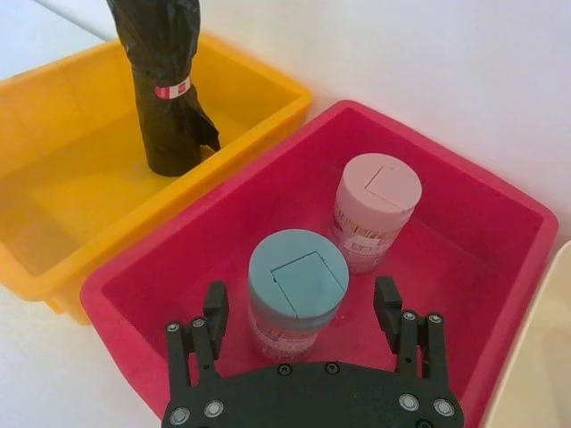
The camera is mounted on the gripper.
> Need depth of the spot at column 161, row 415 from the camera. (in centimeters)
14.2
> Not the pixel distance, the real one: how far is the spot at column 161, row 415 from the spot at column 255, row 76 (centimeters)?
26.1
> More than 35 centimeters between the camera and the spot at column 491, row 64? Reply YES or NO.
NO.
